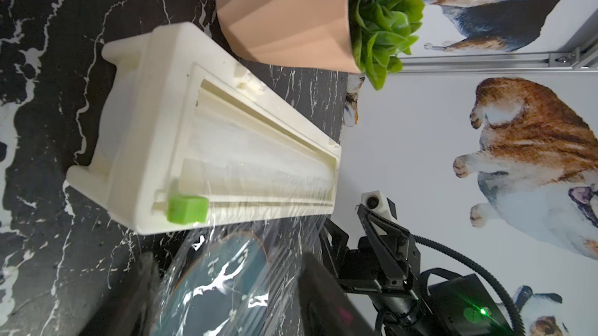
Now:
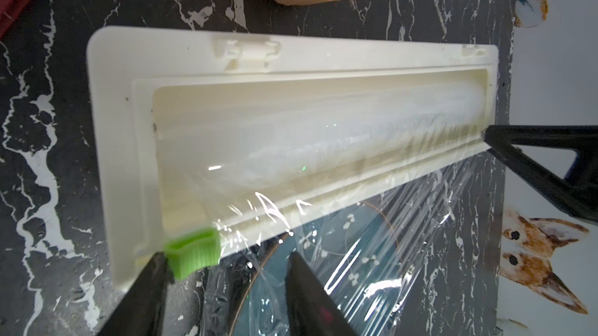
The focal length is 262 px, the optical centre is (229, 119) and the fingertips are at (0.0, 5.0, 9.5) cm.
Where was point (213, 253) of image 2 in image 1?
[201, 216]
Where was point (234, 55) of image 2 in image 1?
[246, 80]
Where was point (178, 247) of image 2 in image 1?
[184, 198]
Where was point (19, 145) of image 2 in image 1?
out of view
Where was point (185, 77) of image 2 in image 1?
[218, 80]
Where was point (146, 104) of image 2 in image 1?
[197, 85]
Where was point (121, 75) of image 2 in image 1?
[189, 58]
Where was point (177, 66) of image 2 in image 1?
[216, 70]
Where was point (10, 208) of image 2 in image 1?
out of view
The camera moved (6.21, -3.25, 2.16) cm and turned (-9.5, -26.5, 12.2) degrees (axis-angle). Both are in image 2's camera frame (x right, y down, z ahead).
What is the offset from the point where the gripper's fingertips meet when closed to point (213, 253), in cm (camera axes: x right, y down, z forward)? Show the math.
Match in image 1: (201, 216)
Lens distortion: small
With the camera's turn undone = (201, 216) rotated by (9.5, 26.5, -12.2) degrees = (342, 164)
Shift in x = 342 − 213 = 129 px
Pixels from centre = 342 − 229 = 113 px
Depth = (focal length × move right − pixels from centre × move ahead) / shift = (262 × 6.21 − 113 × 2.16) / 129 = (1627.02 − 244.08) / 129 = 1382.94 / 129 = 10.7 cm
Right of the camera ≈ -0.6 cm
Down from the camera ≈ 5.2 cm
Offset = (right, down, depth) − fingertips = (-0.6, 5.2, 10.7) − (0.0, 5.0, 9.5) = (-0.6, 0.2, 1.2) cm
Would the fingertips close on that exact spot? maybe
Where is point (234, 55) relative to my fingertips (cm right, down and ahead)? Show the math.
Match in image 1: (246, 80)
Lens distortion: small
With the camera's turn undone = (246, 80) rotated by (9.5, 26.5, -12.2) degrees = (368, 6)
Shift in x = 368 − 234 = 134 px
Pixels from centre = 368 − 229 = 139 px
Depth = (focal length × move right − pixels from centre × move ahead) / shift = (262 × 6.21 − 139 × 2.16) / 134 = (1627.02 − 300.24) / 134 = 1326.78 / 134 = 9.9 cm
Right of the camera = (x − centre x) × depth / focal length = (234 − 229) × 9.9 / 262 = 0.2 cm
Down from the camera = (y − centre y) × depth / focal length = (55 − 119) × 9.9 / 262 = -2.4 cm
Offset = (right, down, depth) − fingertips = (0.2, -2.4, 9.9) − (0.0, 5.0, 9.5) = (0.2, -7.4, 0.4) cm
Would the fingertips close on that exact spot? no
